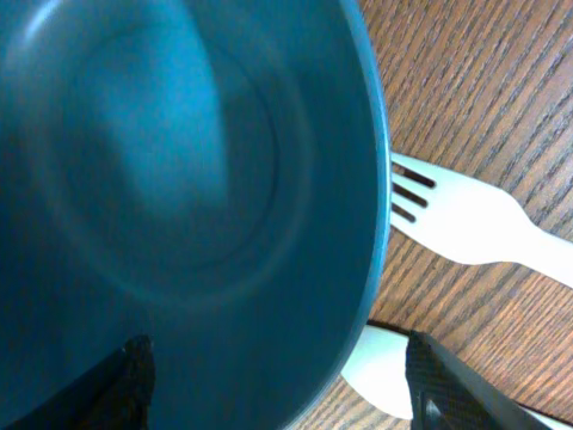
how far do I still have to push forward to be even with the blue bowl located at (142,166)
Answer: Close to 72 millimetres.
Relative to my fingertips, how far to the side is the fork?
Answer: Around 58 millimetres right.
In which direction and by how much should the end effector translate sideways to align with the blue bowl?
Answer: Roughly 50 millimetres left.
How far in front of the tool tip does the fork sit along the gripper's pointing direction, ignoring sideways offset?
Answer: About 36 millimetres along the axis.
